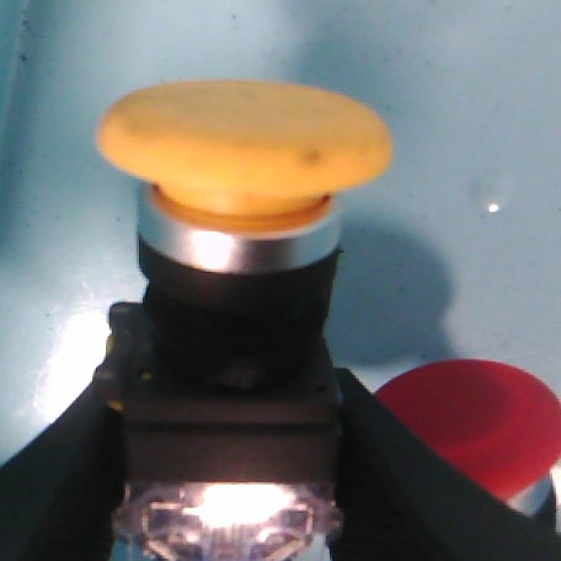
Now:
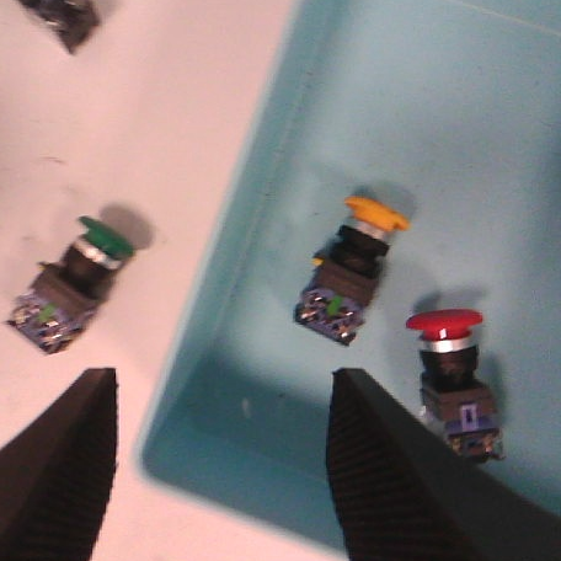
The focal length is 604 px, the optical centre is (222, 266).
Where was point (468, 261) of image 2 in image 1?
[540, 215]
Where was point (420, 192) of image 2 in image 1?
[417, 30]
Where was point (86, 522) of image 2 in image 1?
on the gripper
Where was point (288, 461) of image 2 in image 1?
out of view
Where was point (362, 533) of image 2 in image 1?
on the gripper
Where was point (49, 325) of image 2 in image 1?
out of view
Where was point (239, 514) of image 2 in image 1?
out of view
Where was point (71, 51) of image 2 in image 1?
out of view
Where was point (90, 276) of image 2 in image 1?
out of view
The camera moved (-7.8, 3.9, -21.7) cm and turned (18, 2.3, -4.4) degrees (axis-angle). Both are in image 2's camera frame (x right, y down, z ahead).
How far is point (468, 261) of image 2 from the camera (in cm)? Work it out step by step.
Match in image 1: (540, 215)
Lens distortion: small
Without the rotation = (540, 215) rotated by (-18, -2.3, 4.4) degrees = (514, 431)
Shift in y = 431 − 261 = 170 px
Pixels from centre = 431 − 266 = 165 px
Depth = (focal length × move down − pixels from centre × move ahead) ÷ shift = (604 × 3.9 − 165 × (-21.7)) ÷ 170 = (2355.6 − (-3580.5)) ÷ 170 = 5936.1 ÷ 170 = 34.9 cm
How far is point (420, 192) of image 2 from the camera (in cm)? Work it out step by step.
Match in image 1: (417, 30)
Lens distortion: small
Without the rotation = (417, 30) rotated by (-18, -2.3, 4.4) degrees = (388, 245)
Shift in y = 245 − 192 = 53 px
Pixels from centre = 245 − 266 = -21 px
Depth = (focal length × move down − pixels from centre × move ahead) ÷ shift = (604 × 3.9 − (-21) × (-21.7)) ÷ 53 = (2355.6 − 455.7) ÷ 53 = 1899.9 ÷ 53 = 35.8 cm
